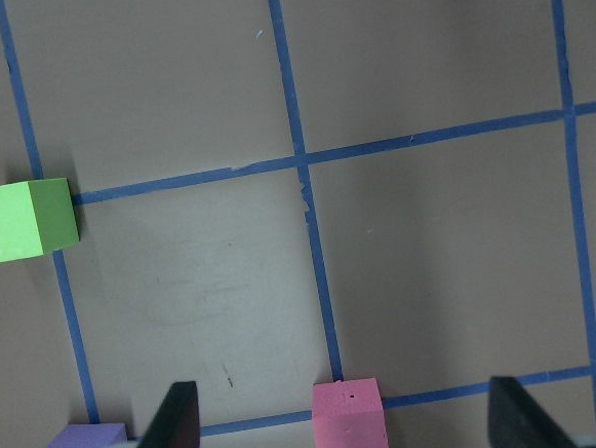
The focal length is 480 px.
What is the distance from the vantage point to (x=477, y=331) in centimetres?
44.4

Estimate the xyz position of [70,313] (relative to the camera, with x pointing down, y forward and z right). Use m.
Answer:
(0.085, 0.456, -0.217)

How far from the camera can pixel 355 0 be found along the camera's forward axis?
0.411m

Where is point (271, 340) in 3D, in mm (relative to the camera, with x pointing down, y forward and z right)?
(110, 452, -25)

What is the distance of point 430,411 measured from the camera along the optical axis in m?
0.455

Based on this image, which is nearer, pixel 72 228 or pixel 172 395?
pixel 172 395

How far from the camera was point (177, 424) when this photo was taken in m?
0.124

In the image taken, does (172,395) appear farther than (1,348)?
No

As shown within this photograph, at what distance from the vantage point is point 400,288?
44.2cm

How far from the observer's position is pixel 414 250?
0.437 m

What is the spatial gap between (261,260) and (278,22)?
21.3 centimetres

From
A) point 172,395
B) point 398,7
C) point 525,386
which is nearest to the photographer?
point 172,395

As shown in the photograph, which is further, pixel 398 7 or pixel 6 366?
pixel 6 366

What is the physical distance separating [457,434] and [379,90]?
1.087 ft

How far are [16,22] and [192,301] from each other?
11.65 inches

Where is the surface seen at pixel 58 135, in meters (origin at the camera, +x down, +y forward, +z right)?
(-0.081, 0.435, -0.218)

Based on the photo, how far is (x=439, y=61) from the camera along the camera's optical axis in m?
0.415

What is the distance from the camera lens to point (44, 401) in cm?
46.8

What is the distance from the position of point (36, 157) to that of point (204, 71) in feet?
0.573

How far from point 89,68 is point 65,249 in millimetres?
167

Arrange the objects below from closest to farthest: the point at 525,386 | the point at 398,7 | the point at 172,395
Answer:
1. the point at 172,395
2. the point at 398,7
3. the point at 525,386

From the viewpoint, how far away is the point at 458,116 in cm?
42.1

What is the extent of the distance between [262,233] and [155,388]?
184 mm
